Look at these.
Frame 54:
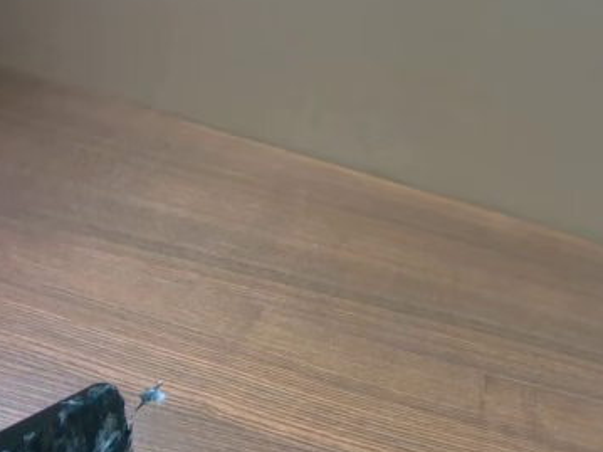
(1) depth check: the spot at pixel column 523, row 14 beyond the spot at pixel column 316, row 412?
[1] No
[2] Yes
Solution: 2
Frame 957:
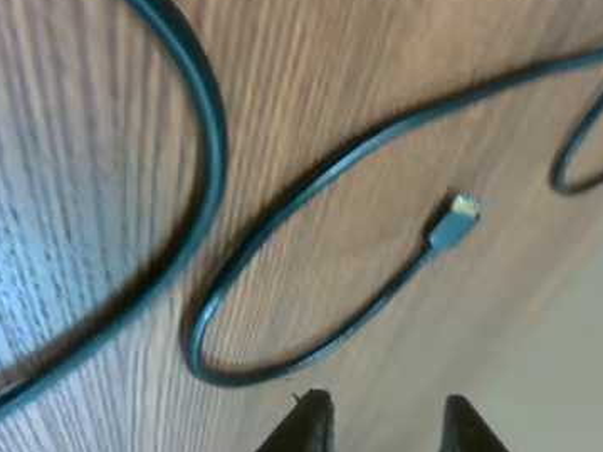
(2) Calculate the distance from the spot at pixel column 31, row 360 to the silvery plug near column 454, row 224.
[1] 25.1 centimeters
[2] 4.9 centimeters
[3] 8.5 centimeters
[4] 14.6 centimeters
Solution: 4
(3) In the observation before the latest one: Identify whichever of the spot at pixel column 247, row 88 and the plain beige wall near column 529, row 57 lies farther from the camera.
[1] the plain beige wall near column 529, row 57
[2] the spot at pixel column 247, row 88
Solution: 2
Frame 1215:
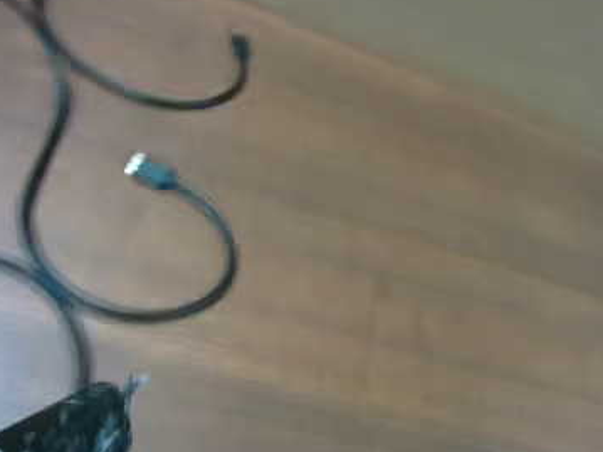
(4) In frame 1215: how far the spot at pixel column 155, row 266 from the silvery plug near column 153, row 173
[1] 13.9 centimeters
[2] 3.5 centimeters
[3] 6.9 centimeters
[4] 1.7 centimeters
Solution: 3
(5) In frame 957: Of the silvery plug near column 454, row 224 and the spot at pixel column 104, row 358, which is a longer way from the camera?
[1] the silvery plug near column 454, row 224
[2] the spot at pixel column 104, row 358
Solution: 1
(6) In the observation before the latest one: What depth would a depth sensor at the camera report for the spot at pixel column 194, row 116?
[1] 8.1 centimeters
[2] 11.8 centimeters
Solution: 2
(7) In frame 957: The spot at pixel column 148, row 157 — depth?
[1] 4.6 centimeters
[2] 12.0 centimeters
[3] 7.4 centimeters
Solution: 2
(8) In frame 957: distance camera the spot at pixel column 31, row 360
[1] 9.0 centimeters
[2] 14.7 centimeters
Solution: 2
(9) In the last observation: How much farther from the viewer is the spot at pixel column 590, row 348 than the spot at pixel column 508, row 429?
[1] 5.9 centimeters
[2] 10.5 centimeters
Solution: 1
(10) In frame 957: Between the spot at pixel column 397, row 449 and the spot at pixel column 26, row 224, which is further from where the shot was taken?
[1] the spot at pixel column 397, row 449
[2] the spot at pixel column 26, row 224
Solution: 1
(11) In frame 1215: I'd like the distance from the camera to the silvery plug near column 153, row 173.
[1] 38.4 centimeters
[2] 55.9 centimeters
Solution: 1
